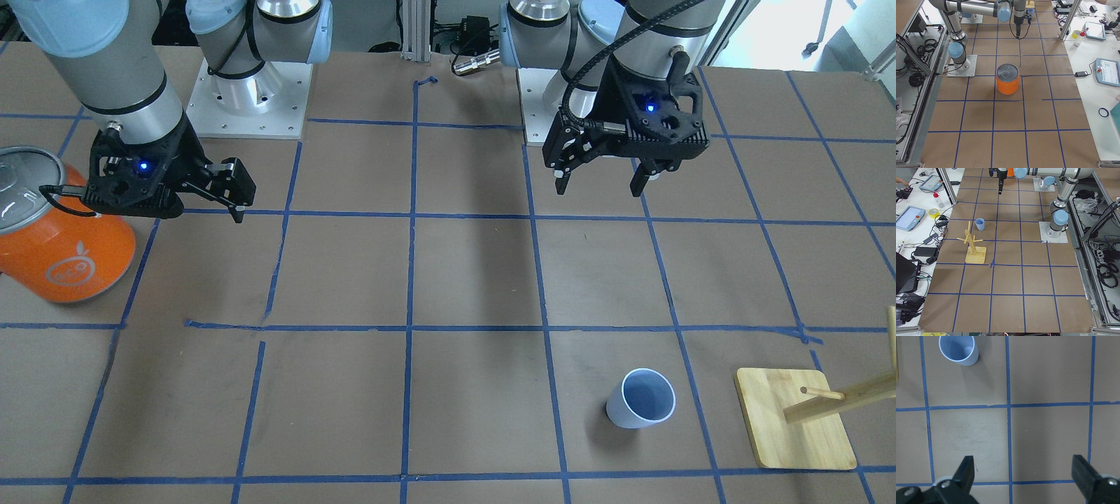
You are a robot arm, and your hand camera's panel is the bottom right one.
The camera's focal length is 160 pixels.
gap fingertips the cup @ [959, 349] = 15.6 inches.
